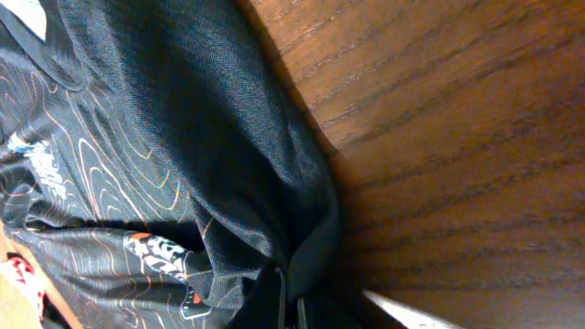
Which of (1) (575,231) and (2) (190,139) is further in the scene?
(2) (190,139)

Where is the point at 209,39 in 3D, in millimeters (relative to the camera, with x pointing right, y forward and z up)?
(-21, 77, 32)

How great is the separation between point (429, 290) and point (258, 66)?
2.68 inches

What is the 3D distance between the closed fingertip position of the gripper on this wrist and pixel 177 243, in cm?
6.6

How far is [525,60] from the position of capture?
0.045m

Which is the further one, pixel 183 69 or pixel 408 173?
pixel 183 69

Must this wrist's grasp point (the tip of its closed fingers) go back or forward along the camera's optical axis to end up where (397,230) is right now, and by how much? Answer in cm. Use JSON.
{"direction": "back", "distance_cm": 2.5}

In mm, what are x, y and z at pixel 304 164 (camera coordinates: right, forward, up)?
(4, 75, 0)

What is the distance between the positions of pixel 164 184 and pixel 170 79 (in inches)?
2.15

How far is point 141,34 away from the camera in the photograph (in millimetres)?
84

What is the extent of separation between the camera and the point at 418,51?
0.053m

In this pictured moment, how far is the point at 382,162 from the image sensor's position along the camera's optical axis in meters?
0.065

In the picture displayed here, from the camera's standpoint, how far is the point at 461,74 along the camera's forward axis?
5.0 centimetres

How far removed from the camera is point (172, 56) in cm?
8.5

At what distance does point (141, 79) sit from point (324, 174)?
0.060m

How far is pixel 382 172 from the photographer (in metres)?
0.066

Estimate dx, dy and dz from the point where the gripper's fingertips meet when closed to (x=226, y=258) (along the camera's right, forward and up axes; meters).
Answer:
(-0.021, 0.005, 0.003)

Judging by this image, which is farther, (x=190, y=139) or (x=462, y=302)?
(x=190, y=139)

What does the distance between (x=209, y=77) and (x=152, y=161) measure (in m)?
0.061

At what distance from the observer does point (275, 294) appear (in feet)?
0.212

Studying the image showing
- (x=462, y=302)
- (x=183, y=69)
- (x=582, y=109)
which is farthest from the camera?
(x=183, y=69)

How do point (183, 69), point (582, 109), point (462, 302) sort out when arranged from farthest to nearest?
point (183, 69)
point (462, 302)
point (582, 109)

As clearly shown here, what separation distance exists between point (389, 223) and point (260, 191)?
0.122 feet

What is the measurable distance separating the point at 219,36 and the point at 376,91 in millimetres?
42

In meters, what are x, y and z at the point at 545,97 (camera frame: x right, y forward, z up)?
(0.039, 0.045, 0.010)

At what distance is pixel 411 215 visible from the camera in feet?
0.217

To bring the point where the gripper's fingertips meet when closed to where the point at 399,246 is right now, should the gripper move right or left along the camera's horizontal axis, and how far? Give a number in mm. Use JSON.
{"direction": "right", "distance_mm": 27}
